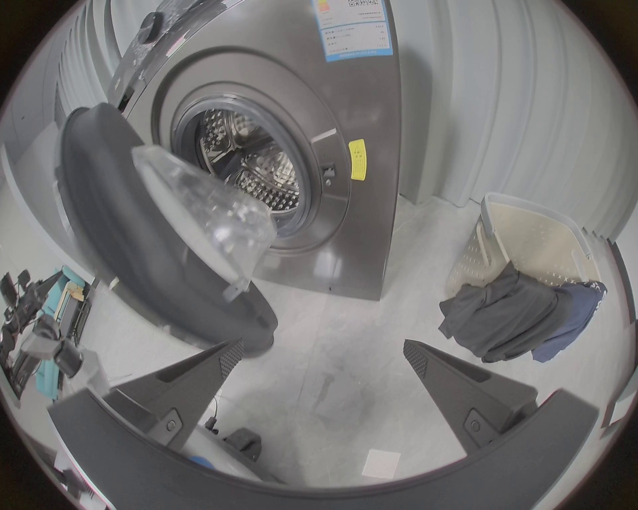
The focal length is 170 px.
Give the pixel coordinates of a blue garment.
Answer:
(579, 304)

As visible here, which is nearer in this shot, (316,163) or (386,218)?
(316,163)

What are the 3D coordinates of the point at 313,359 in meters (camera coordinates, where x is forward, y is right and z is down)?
(0.497, -0.018, 0.331)

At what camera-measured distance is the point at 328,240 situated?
364 millimetres

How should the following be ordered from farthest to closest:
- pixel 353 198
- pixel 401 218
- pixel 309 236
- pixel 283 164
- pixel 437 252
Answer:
pixel 401 218 > pixel 437 252 > pixel 283 164 > pixel 309 236 > pixel 353 198

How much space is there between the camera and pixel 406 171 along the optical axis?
72.0 centimetres

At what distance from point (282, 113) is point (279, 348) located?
62.2 cm

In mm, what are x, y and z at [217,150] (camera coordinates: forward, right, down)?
(490, -351, -362)

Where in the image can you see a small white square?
[381,464]

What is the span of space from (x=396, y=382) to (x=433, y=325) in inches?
8.34

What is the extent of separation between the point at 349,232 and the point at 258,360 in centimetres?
52.8

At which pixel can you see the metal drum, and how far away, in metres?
(252, 166), 0.602 metres

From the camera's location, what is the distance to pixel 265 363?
1.691ft

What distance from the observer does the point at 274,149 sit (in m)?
0.535

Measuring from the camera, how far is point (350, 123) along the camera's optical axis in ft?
0.566

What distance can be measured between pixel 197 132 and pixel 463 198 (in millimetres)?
1030

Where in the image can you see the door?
(145, 232)

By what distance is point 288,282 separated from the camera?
63.5 centimetres

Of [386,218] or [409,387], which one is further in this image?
[409,387]

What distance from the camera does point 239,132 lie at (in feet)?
1.660

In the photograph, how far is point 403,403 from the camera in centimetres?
36.2
